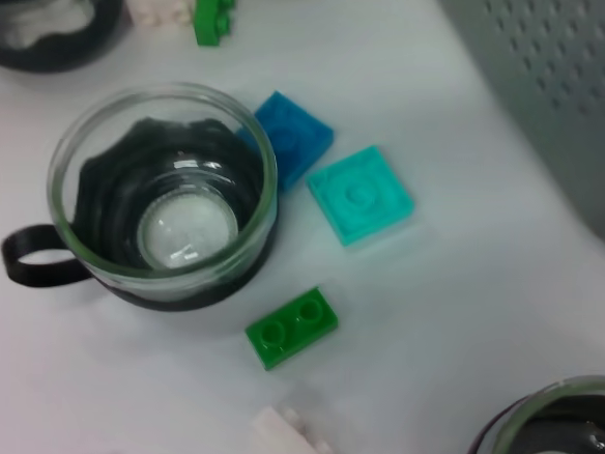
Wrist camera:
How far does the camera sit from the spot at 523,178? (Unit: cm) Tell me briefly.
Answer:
Roughly 25.7cm from the viewpoint.
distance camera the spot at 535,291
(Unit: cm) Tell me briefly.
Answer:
The camera is 23.6cm from the spot at 535,291.
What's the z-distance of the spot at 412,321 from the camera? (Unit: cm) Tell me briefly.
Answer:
Maybe 23.2cm.
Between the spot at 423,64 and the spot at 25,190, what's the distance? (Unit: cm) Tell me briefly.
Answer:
About 17.9cm apart.
